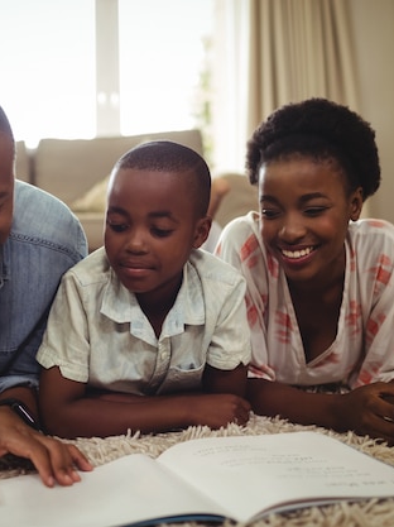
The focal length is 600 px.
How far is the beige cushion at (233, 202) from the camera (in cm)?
263.3
